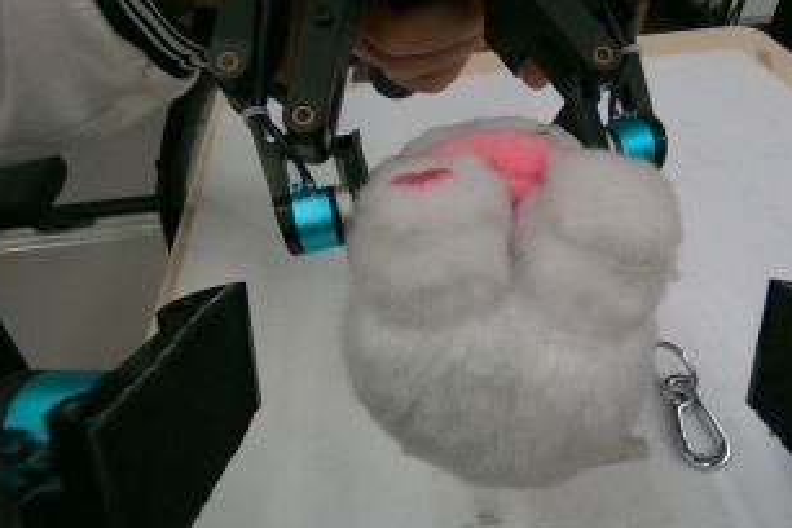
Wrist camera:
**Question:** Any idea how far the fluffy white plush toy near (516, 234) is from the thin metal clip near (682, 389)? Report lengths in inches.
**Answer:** 9.7 in

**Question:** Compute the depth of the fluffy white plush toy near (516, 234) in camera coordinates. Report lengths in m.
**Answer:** About 0.066 m from the camera.

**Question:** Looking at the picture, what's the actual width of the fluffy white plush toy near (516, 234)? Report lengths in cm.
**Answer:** 3.6 cm wide.

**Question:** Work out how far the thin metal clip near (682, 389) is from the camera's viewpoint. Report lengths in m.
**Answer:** 0.278 m or so.

